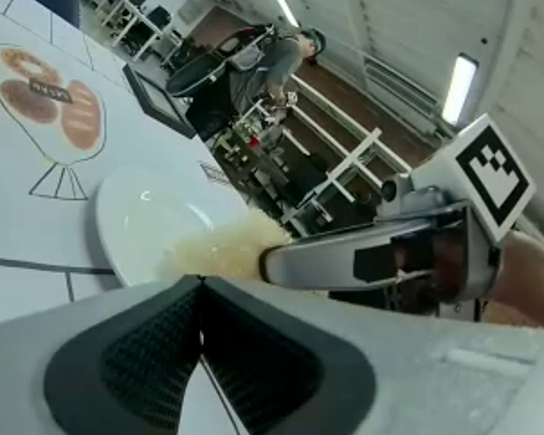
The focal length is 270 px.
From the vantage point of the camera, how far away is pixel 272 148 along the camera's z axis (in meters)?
3.662

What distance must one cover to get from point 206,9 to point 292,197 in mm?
3561

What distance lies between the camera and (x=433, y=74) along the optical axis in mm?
3025

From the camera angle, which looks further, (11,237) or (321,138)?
(321,138)

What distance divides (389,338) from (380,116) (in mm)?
4616

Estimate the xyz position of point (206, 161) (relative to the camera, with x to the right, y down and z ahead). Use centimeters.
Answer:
(-10.4, -8.8, 42.1)

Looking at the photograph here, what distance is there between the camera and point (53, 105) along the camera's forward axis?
0.530 ft

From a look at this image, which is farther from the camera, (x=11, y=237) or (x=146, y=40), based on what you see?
(x=146, y=40)

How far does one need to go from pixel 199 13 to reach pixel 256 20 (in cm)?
107.3

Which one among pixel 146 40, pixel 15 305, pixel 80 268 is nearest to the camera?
pixel 15 305

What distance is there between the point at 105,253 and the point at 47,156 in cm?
7.9

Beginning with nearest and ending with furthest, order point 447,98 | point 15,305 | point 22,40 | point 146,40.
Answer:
point 15,305
point 22,40
point 447,98
point 146,40

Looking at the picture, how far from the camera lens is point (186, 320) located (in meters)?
0.099

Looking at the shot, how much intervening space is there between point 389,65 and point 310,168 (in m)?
1.875

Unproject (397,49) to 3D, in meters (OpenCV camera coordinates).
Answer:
(1.773, -2.065, 3.134)

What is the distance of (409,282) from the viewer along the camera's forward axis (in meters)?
0.212

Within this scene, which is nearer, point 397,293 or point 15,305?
point 15,305

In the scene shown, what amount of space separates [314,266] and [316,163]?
3.777m

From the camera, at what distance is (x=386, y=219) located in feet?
0.691

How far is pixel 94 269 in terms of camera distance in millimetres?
125

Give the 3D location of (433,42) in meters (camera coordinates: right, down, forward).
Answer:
(1.910, -1.770, 2.537)

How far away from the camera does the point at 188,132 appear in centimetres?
42.0

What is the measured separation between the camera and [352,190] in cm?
402.1
